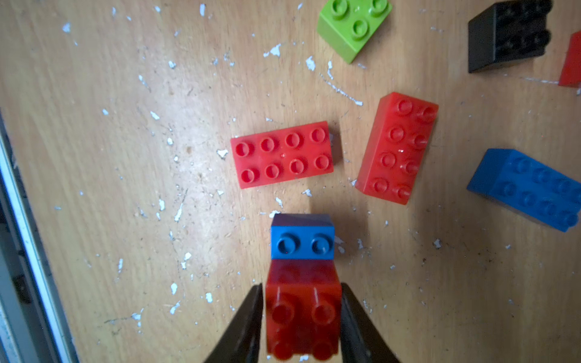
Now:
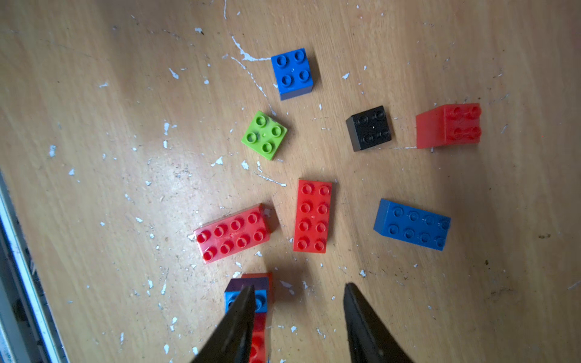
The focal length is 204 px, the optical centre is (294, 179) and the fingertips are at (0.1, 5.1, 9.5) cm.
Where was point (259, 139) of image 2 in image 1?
[349, 14]
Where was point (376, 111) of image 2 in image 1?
[538, 1]
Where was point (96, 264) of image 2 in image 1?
[94, 166]
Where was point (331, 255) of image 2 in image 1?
[403, 212]
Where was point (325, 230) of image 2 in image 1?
[414, 174]
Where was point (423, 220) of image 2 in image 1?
[551, 185]
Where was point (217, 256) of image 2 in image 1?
[258, 180]
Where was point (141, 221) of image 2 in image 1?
[158, 119]
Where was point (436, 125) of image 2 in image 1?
out of view
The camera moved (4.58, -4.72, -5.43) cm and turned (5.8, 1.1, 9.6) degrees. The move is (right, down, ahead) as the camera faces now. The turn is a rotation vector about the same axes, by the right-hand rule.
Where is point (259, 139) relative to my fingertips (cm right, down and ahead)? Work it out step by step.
Match in image 1: (349, 14)
Lens distortion: small
Corrected for the turn = (349, 14) rotated by (-5.8, -1.1, -9.6) degrees = (317, 40)
Disparity in y = 40 - 139 = -99 px
Pixels from centre = 40 - 179 = -139 px
Depth = (focal length * move down - pixels from centre * move ahead) / disparity = (204 * (-4.72) - (-139) * (-5.43)) / (-99) = (-962.88 - 754.77) / (-99) = -1717.65 / (-99) = 17.4 cm
Right of the camera ~ -2.9 cm
Down from the camera ~ -3.2 cm
From the fingertips = (right, down, depth) - fingertips = (-2.9, -3.2, 17.4) - (0.1, 5.1, 9.5) = (-3.0, -8.3, 7.9) cm
If I closed now, would that point be between the fingertips? no
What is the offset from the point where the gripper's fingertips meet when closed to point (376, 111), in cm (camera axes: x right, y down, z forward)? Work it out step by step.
Match in image 1: (538, 1)
Lens distortion: small
Corrected for the turn = (538, 1) rotated by (-5.8, -1.1, -9.6) degrees = (481, 5)
Disparity in y = 5 - 111 = -106 px
Pixels from centre = 5 - 179 = -174 px
Depth = (focal length * move down - pixels from centre * move ahead) / disparity = (204 * (-4.72) - (-174) * (-5.43)) / (-106) = (-962.88 - 944.82) / (-106) = -1907.7 / (-106) = 18.0 cm
Right of the camera ~ 7.3 cm
Down from the camera ~ -5.7 cm
From the fingertips = (right, down, depth) - fingertips = (7.3, -5.7, 18.0) - (0.1, 5.1, 9.5) = (7.2, -10.8, 8.5) cm
If I closed now, would that point be between the fingertips? no
